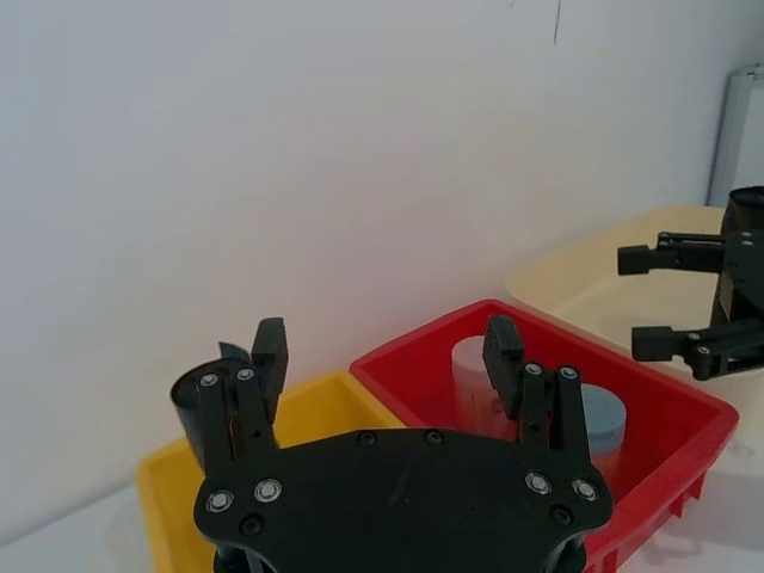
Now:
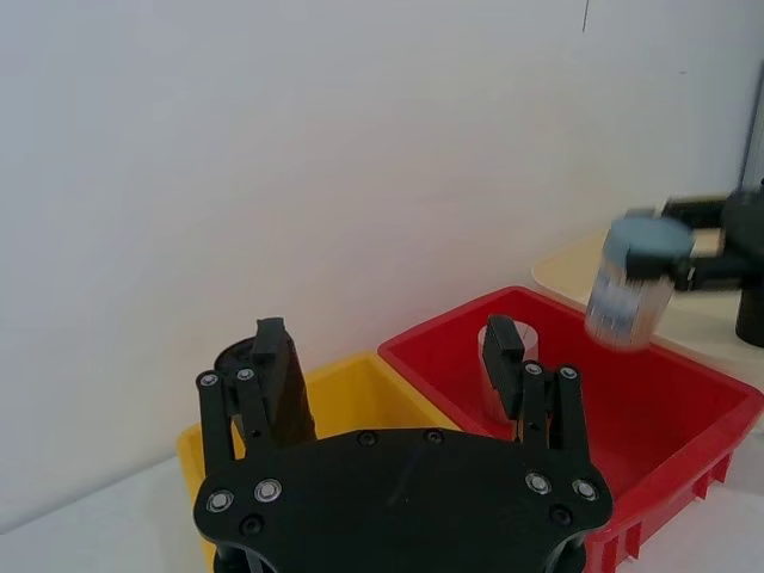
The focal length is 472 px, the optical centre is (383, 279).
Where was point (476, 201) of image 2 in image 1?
[449, 213]
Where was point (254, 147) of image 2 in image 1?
[218, 158]
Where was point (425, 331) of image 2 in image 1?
[397, 347]
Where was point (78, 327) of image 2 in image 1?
[25, 349]
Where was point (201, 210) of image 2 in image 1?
[161, 224]
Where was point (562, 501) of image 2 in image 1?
on the gripper
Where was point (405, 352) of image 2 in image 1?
[376, 370]
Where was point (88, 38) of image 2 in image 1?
[35, 41]
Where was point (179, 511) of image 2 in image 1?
[136, 544]
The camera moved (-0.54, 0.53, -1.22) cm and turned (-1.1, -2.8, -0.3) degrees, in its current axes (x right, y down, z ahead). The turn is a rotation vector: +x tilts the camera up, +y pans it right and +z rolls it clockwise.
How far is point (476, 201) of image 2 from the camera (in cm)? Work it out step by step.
In image 1: (449, 213)
Lens distortion: small
Without the rotation = (449, 213) rotated by (1.1, 2.8, 0.3) degrees = (473, 204)
Parallax in x = 473 - 476 = -3 px, too small to triangulate
Depth ~ 52.3 cm
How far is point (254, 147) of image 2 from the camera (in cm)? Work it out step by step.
In image 1: (218, 158)
Lens distortion: small
Without the rotation = (218, 158) rotated by (1.1, 2.8, 0.3) degrees = (243, 149)
Parallax in x = 243 - 254 = -11 px
Pixels from centre = 243 - 383 = -140 px
Depth = (focal length * move right - pixels from centre * move ahead) / parallax = (472 * (-0.54) - (-140) * (-1.22)) / (-11) = (-254.88 - 170.8) / (-11) = -425.68 / (-11) = 38.7 cm
